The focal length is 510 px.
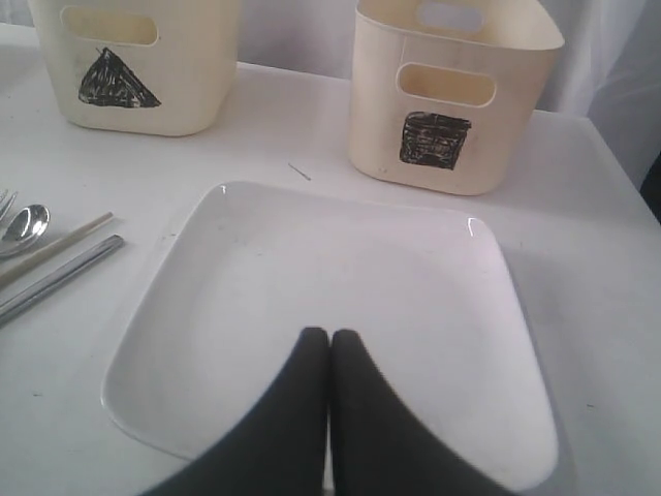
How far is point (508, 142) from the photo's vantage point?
0.457 meters

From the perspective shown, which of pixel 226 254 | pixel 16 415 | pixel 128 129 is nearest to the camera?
pixel 16 415

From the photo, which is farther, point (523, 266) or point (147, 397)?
point (523, 266)

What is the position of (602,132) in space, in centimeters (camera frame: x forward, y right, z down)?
(72.9, 38.7, -13.2)

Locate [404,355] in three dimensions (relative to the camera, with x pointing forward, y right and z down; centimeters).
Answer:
(33.4, 4.9, 8.5)

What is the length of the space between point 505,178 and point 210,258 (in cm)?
32.8

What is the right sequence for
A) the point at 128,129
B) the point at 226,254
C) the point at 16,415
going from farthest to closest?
the point at 128,129 → the point at 226,254 → the point at 16,415

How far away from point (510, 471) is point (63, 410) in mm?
245

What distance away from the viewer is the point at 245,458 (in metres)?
0.069

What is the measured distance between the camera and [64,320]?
1.105 ft

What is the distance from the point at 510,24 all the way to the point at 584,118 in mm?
227

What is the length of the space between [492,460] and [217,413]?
15.4 cm

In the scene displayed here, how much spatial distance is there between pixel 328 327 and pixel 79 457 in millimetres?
162

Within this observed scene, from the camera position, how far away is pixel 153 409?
28.9 cm

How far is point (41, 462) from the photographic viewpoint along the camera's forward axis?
10.26 inches

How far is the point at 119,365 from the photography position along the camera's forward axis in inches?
11.98

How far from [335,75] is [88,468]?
63.6 centimetres

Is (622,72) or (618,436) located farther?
(622,72)

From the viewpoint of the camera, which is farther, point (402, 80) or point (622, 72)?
point (622, 72)

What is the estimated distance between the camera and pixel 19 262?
368mm

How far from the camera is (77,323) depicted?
33.6cm

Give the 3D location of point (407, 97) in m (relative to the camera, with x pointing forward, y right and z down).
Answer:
(0.438, 0.067, -0.110)

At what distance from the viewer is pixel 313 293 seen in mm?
374
